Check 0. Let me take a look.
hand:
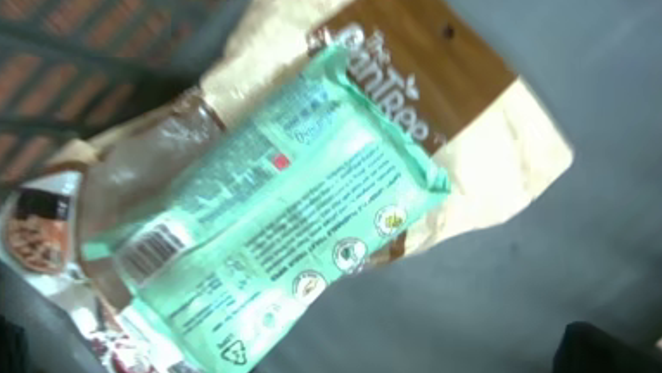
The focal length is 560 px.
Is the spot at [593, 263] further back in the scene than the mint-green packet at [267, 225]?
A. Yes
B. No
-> A. Yes
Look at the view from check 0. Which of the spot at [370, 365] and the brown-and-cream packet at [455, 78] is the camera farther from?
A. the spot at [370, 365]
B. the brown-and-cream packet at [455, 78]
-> A. the spot at [370, 365]
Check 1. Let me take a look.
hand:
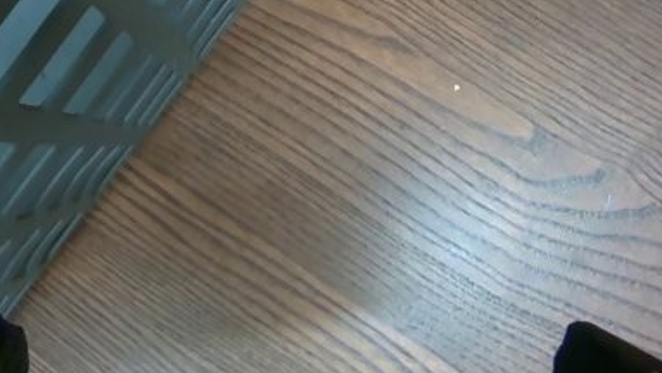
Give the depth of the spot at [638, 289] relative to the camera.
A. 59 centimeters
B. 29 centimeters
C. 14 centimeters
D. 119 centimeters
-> B. 29 centimeters
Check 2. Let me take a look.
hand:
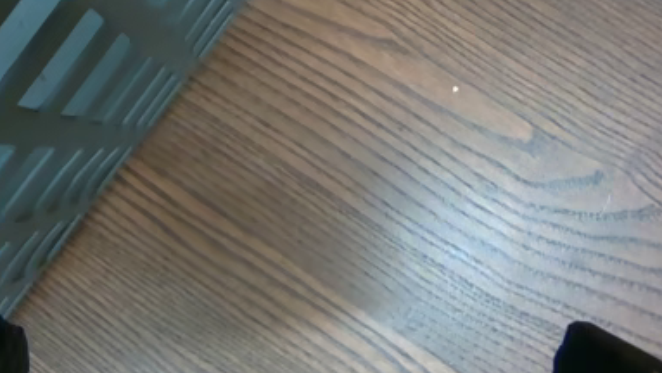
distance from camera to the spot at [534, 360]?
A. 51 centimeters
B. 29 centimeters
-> B. 29 centimeters
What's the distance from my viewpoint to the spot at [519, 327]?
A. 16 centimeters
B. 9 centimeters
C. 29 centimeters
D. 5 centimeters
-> C. 29 centimeters
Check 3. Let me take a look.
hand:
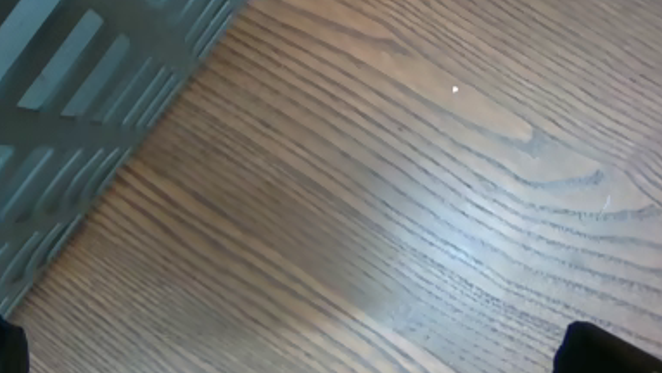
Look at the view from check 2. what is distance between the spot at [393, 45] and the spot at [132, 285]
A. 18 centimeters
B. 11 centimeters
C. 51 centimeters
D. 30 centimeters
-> A. 18 centimeters
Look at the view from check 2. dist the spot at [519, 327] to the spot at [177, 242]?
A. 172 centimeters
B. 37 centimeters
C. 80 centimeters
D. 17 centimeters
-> D. 17 centimeters
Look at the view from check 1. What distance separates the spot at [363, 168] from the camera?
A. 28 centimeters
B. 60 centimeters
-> A. 28 centimeters
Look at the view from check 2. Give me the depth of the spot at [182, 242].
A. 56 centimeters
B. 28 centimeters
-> B. 28 centimeters
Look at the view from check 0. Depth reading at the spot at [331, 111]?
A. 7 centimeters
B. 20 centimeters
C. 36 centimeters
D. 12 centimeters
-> B. 20 centimeters
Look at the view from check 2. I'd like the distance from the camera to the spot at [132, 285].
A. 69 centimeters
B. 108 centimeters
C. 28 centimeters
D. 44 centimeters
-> C. 28 centimeters
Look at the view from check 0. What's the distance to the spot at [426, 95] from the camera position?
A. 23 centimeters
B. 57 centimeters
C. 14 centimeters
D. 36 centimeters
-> A. 23 centimeters
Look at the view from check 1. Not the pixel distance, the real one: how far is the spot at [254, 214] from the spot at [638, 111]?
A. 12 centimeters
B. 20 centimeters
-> B. 20 centimeters
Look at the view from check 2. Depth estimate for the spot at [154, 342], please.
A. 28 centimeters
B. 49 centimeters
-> A. 28 centimeters
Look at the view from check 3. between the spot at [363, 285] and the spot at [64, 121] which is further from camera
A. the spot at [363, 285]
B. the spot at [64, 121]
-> A. the spot at [363, 285]
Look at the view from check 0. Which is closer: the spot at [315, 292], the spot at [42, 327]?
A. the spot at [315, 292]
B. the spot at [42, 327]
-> A. the spot at [315, 292]
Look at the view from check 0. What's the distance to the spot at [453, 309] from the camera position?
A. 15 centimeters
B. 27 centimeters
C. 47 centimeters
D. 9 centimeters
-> B. 27 centimeters
